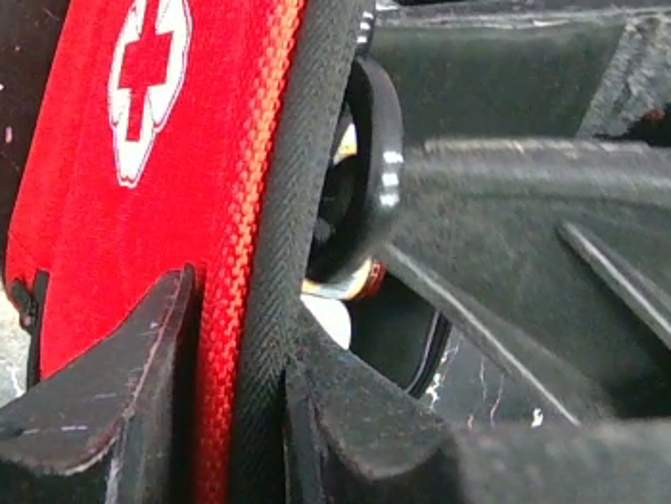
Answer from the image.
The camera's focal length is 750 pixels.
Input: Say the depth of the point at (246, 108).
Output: 9.9 centimeters
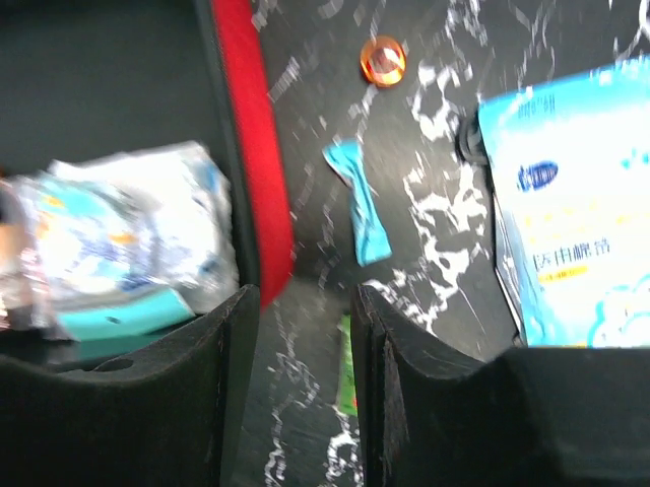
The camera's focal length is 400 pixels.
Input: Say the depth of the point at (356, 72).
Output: 23.6 centimeters
